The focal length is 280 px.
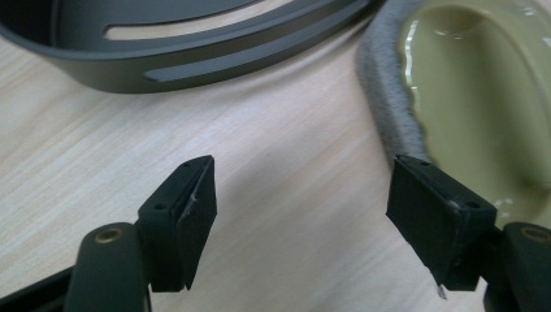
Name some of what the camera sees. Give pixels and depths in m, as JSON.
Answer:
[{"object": "rack", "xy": [195, 52], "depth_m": 0.107}, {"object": "dish", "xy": [480, 98], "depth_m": 0.126}]

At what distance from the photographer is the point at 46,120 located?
133mm

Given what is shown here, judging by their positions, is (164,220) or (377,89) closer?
(164,220)

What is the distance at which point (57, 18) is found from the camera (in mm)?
132

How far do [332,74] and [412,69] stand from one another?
0.131 feet

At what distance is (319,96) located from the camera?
150mm

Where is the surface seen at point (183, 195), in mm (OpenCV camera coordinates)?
(-24, 11, 74)

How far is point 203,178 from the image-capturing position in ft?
0.280

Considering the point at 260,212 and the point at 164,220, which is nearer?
the point at 164,220

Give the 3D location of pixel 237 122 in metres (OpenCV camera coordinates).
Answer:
(-0.019, -0.017, 0.143)

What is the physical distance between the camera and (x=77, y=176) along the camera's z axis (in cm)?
13.2

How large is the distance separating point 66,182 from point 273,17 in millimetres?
130

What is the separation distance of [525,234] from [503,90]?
0.085 m

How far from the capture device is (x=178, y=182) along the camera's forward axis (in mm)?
79

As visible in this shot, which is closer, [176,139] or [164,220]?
[164,220]

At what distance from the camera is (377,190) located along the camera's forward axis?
0.149m

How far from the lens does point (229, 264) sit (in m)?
0.136

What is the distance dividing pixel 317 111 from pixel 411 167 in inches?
2.76
